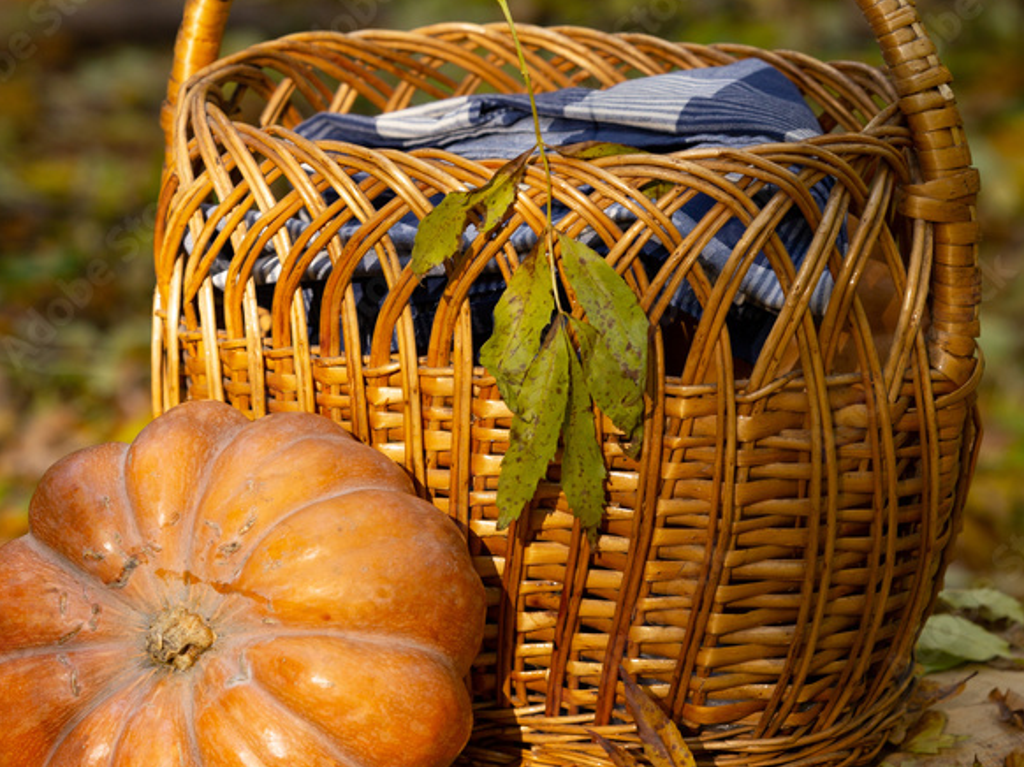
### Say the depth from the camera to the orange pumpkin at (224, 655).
Roughly 85.8 centimeters.

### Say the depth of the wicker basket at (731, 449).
Roughly 88.3 centimeters.

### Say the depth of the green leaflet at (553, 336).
Roughly 86.2 centimeters.

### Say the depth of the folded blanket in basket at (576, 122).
Roughly 105.4 centimeters.

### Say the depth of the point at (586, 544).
Roughly 90.0 centimeters.

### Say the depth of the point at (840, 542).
Roughly 91.0 centimeters.

